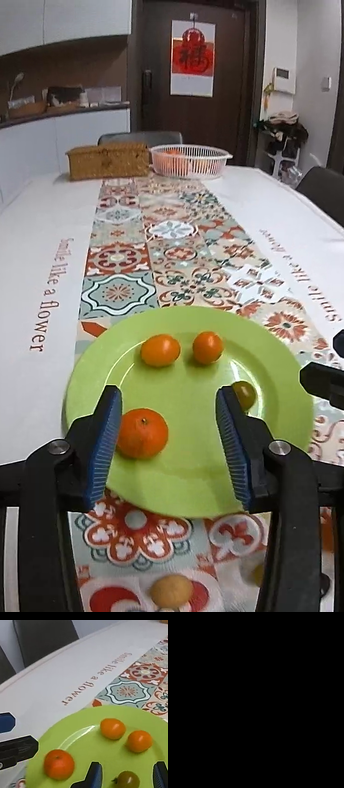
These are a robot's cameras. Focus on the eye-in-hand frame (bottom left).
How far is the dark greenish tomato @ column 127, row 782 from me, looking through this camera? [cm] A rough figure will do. 19 cm.
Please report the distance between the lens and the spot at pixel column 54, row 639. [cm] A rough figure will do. 105 cm.
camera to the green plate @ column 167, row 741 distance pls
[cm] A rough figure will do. 23 cm.
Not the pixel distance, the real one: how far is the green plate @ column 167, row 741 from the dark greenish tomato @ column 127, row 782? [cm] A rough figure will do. 9 cm.
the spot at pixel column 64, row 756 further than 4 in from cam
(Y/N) Y.
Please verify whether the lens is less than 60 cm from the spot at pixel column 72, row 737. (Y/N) Y.
